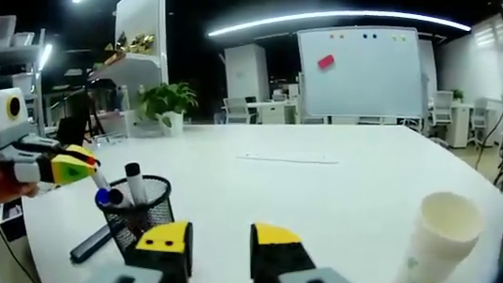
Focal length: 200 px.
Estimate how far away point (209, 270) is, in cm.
18.1
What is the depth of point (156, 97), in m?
1.02
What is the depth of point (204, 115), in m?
5.54
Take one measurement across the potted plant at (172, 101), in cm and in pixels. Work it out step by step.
Physical span ≈ 27.5 cm
Edge pixels: (156, 119), (188, 85)
Span in pixels = √((188 - 156)² + (119 - 85)²) = 47 px
